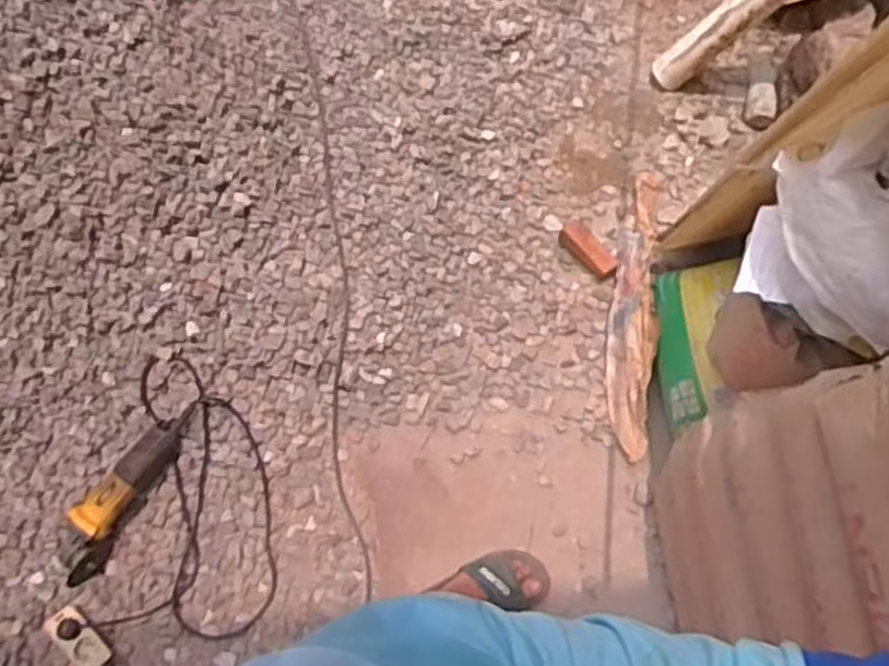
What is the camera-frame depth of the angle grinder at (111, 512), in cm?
138.7
